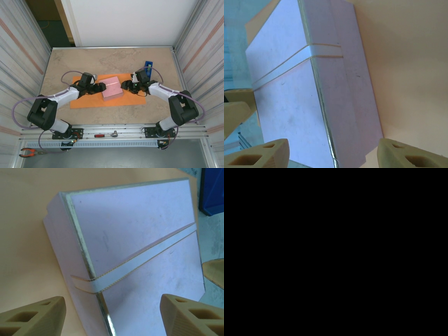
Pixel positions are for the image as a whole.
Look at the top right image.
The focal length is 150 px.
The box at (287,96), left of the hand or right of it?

left

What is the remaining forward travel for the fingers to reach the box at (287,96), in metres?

0.055

